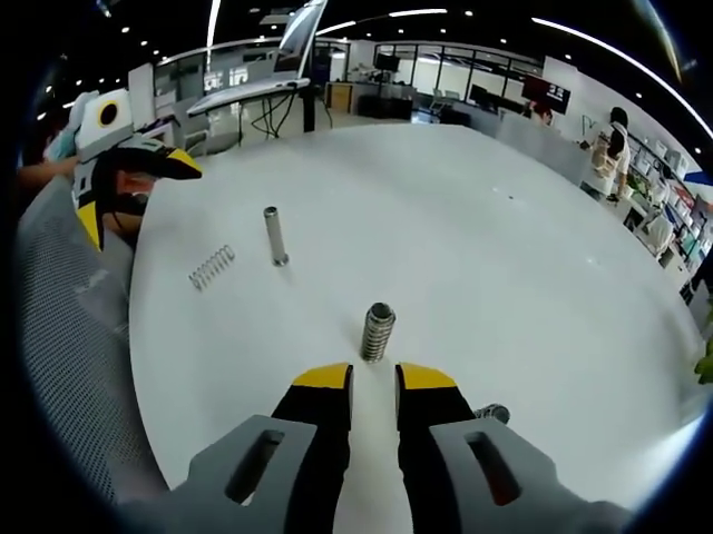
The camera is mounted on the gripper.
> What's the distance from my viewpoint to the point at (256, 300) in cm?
Around 18.0 centimetres.
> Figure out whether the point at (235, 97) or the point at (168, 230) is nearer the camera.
The point at (168, 230).
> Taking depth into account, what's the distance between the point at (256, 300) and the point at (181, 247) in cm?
Around 13.9 centimetres.
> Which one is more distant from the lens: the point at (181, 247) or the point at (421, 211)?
The point at (421, 211).
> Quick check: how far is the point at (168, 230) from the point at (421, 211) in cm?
Around 34.3 centimetres.
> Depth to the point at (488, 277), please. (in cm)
Around 22.5 centimetres.
